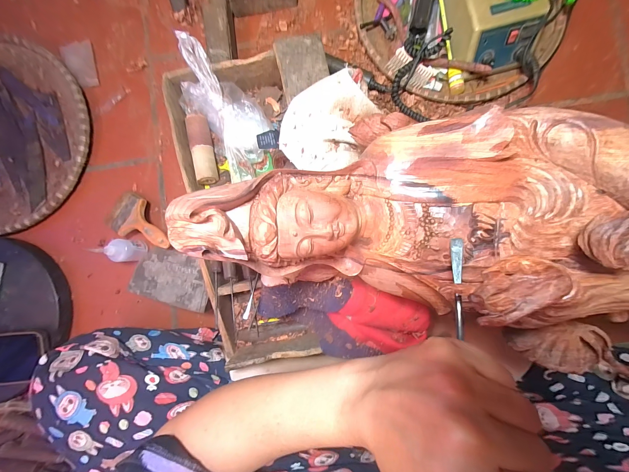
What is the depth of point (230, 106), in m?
0.348
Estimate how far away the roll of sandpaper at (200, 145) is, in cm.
37.1
